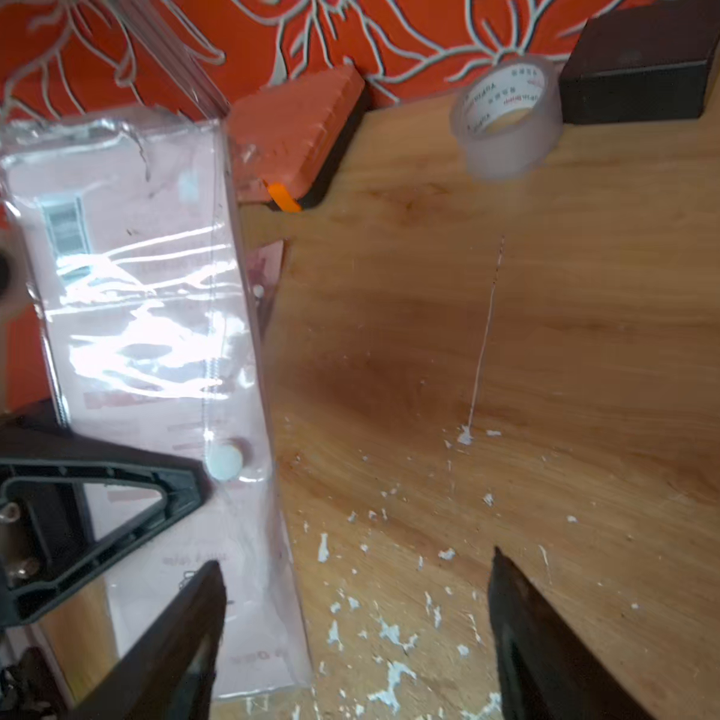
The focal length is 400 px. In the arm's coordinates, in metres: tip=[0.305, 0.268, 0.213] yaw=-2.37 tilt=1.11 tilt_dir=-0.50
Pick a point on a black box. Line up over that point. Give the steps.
Black box: at (641, 68)
Going straight down, the gripper lands at: (526, 610)
Gap right in the image: about 0.161 m
Gap up in the image: about 0.326 m
Image right, in the arm's axes = (cos(yaw), sin(yaw)) = (cos(-2.37), sin(-2.37)) = (-0.717, -0.697)
Image up, in the arm's axes = (-sin(yaw), cos(yaw)) = (0.697, -0.717)
Move = gap right * image right + gap up * image up = 0.161 * (-0.717, -0.697) + 0.326 * (0.697, -0.717) = (0.112, -0.346) m
Goal = tip + move = (0.305, 0.268) + (0.112, -0.346) = (0.417, -0.078) m
Length of the move = sqrt(0.112^2 + (-0.346)^2) = 0.364 m
Lined up already (within 0.02 m)? 0.364 >= 0.02, so no
